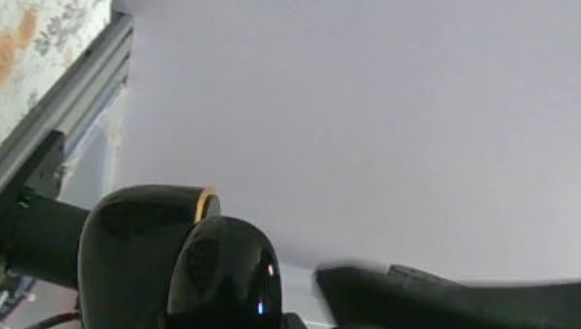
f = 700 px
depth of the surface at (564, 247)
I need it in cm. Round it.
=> 85 centimeters
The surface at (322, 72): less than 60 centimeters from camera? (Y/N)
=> N
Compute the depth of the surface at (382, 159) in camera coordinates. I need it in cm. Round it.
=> 82 centimeters
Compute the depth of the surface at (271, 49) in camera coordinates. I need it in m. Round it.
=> 0.77 meters
